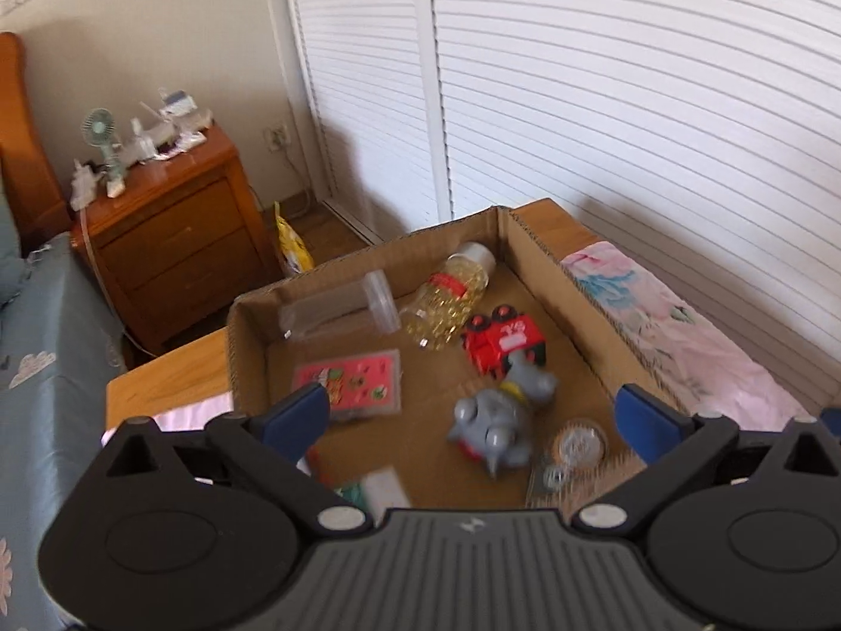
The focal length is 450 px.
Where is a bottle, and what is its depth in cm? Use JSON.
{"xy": [445, 299], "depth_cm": 34.0}
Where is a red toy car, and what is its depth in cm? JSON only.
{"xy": [508, 329], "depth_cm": 31.8}
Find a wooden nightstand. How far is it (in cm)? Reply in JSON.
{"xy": [184, 243], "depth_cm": 93.0}
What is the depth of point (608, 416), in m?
0.293
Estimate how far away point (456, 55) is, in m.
0.642
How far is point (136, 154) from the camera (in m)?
0.921
